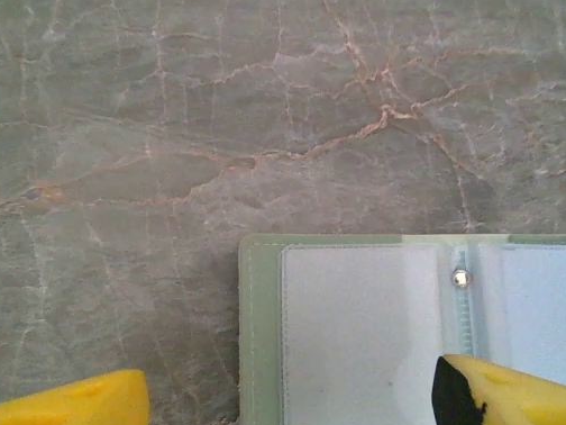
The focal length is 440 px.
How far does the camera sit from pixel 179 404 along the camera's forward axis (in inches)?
5.56

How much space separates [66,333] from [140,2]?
118mm

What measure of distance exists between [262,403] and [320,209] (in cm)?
6.8

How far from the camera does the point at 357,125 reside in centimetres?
16.6

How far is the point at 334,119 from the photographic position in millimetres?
165

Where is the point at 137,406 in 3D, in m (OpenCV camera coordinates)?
(-0.030, 0.039, 0.089)

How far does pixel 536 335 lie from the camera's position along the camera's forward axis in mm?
156

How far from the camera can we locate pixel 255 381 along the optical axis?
14.6 centimetres

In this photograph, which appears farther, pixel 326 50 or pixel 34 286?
pixel 326 50

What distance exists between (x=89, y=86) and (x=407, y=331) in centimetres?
14.1

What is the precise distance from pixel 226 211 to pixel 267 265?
0.93 inches

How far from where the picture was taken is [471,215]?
167mm

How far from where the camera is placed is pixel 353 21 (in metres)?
0.173

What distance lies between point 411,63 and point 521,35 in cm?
5.3

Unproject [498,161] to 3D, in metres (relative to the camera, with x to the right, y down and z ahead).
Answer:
(0.084, -0.020, 0.172)

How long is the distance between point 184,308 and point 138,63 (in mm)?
88

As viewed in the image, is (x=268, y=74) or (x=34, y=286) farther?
(x=268, y=74)

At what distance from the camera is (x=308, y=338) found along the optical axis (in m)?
0.151

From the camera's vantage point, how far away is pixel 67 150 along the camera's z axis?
14.9 centimetres

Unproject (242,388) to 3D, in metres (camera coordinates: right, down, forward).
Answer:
(-0.013, 0.058, 0.145)
